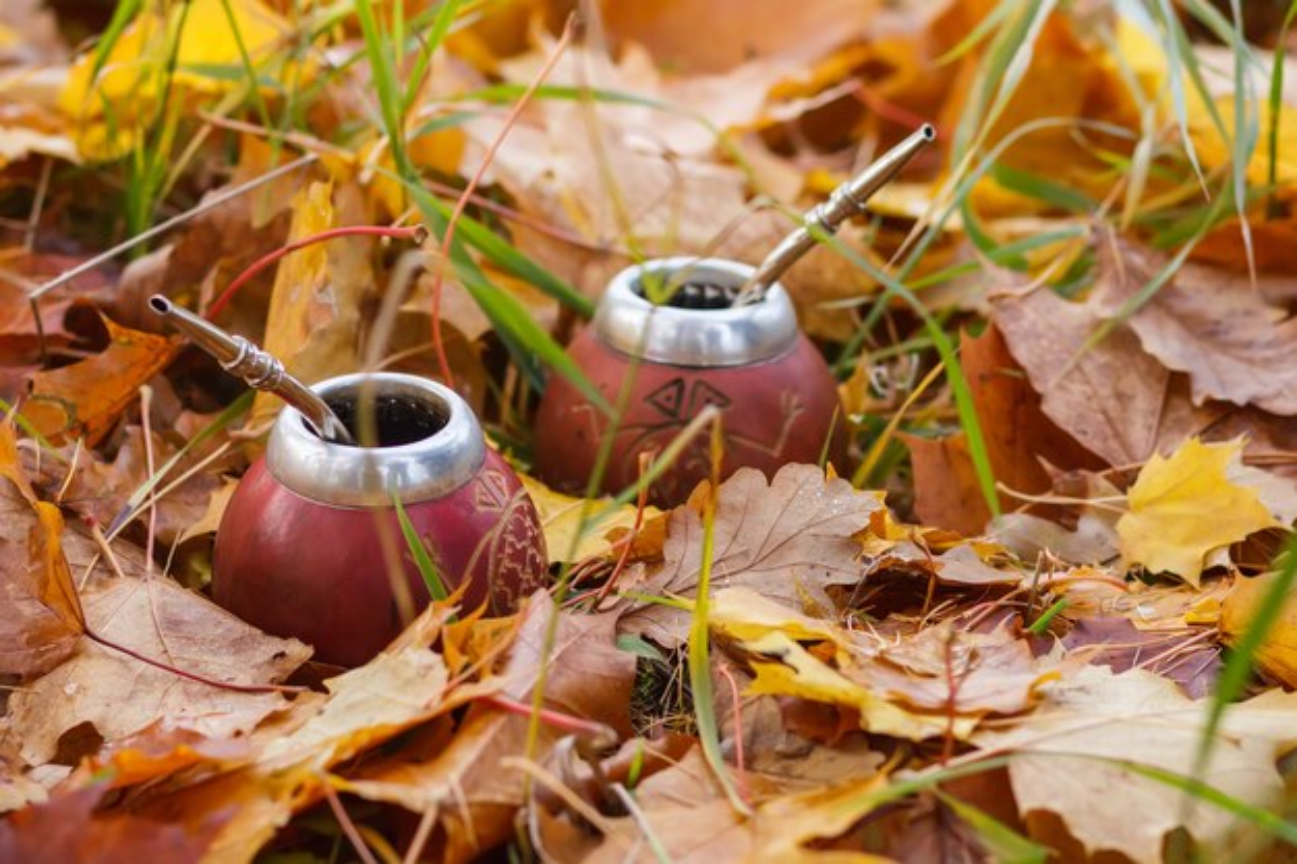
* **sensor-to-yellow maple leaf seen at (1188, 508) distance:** 723 millimetres
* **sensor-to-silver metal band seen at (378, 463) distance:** 641 millimetres
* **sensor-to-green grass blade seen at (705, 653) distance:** 613 millimetres
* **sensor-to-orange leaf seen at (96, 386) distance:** 754 millimetres
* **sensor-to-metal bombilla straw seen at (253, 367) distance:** 640 millimetres
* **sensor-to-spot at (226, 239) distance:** 836 millimetres
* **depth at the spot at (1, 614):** 644 millimetres
